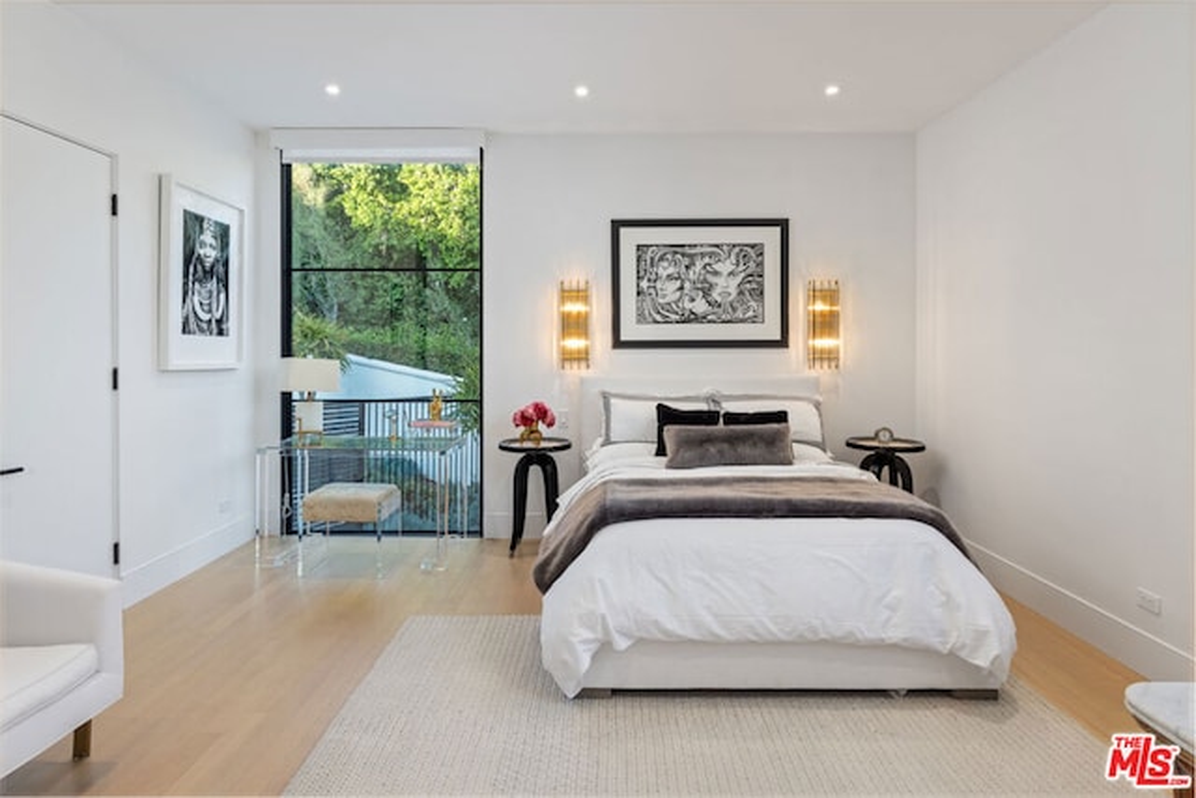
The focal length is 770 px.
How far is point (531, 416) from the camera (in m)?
5.133
